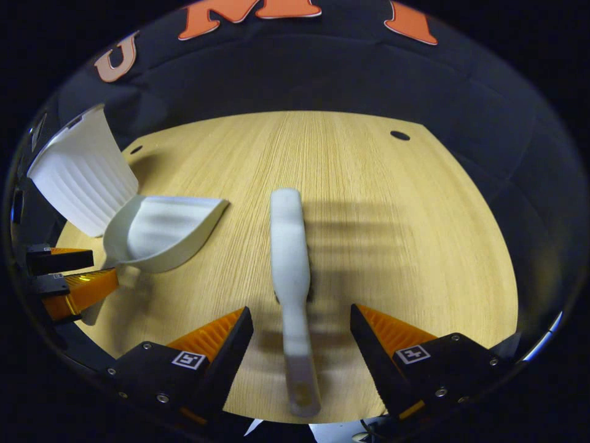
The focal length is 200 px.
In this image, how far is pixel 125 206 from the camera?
244 mm

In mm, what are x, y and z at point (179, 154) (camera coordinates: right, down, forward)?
(-259, -173, 366)

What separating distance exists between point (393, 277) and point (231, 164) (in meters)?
0.321

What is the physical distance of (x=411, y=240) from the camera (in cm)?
22.1

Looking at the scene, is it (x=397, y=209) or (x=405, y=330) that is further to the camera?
(x=397, y=209)

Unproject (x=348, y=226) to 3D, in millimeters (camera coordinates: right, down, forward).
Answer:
(65, 6, 234)

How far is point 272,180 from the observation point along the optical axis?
29.3 cm

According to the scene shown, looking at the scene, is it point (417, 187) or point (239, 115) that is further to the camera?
point (239, 115)

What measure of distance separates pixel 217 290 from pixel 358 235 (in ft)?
0.576

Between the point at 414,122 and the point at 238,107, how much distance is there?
0.512m

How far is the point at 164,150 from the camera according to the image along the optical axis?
392 mm

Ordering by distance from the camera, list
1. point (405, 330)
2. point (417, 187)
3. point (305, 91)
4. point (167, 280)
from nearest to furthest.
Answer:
point (405, 330)
point (167, 280)
point (417, 187)
point (305, 91)

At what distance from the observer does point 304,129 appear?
0.395 meters

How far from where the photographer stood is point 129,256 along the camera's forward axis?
0.693 ft

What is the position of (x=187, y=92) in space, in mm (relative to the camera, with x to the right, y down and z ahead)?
(-290, -401, 361)

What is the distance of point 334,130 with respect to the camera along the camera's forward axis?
389 millimetres

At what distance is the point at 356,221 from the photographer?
0.238 meters

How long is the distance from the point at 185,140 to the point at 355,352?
0.570m

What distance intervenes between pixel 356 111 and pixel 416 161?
248mm

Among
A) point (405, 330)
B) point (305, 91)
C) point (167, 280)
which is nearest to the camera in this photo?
point (405, 330)

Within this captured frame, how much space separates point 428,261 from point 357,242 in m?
0.100

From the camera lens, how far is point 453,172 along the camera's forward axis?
0.990ft

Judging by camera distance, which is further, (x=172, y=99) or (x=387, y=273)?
(x=172, y=99)
